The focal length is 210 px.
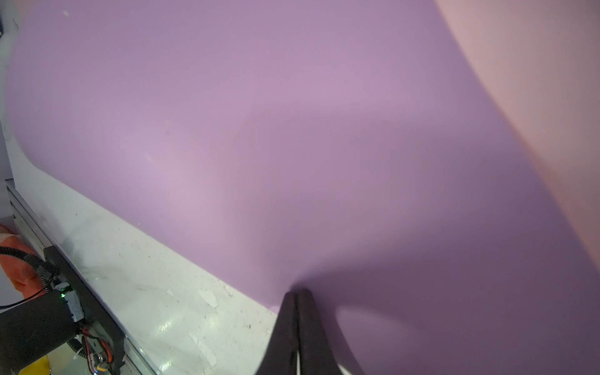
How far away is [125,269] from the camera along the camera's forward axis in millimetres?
190

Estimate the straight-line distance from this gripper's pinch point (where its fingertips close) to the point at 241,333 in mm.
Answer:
55

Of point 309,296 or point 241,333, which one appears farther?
point 241,333

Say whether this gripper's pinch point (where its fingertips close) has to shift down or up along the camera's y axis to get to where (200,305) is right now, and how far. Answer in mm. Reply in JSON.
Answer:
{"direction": "down", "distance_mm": 27}

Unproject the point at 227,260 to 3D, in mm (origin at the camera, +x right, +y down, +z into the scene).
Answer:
(-37, 40, 116)

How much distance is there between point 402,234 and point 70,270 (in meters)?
0.39

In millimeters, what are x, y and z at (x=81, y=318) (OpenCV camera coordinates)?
(-255, 153, 250)

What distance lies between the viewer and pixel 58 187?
24.1 cm

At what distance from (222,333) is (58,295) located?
0.25m

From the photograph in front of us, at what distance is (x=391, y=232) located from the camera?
0.231 ft

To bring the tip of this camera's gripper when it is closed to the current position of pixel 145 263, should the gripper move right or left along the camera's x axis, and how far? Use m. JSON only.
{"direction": "left", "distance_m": 0.119}

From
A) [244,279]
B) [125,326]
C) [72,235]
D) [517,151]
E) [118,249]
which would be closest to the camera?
[517,151]

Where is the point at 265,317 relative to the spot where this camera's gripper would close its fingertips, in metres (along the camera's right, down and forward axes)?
(-0.015, 0.017, 0.018)

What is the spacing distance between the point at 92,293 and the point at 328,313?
1.040ft

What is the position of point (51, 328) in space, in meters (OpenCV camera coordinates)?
(-0.270, 0.151, 0.232)

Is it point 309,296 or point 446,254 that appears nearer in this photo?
point 446,254

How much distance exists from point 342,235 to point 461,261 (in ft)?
0.12

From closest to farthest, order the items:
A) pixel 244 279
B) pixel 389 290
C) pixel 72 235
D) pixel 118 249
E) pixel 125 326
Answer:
1. pixel 389 290
2. pixel 244 279
3. pixel 118 249
4. pixel 125 326
5. pixel 72 235

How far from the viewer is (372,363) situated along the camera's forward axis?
0.09m

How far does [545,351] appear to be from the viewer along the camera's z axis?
57 mm

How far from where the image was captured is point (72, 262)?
0.27m

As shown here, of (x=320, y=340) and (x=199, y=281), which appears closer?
(x=320, y=340)

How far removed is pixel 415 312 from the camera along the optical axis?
0.07m

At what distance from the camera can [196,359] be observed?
158 millimetres

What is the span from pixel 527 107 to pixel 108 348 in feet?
1.23

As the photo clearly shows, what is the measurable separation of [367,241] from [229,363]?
13.1cm

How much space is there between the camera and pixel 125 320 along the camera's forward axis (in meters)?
0.21
